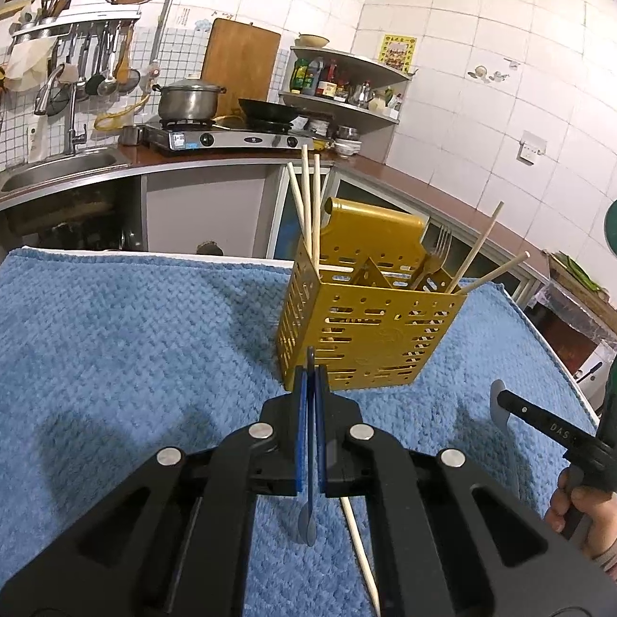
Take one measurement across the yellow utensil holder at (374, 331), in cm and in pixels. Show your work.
Real size ≈ 18.3 cm
Edges: (353, 388), (396, 211)
Apparent size = √((396 − 353)² + (388 − 211)²) = 182 px
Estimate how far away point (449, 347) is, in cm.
39.2
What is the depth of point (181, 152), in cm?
88.6
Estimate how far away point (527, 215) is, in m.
1.21
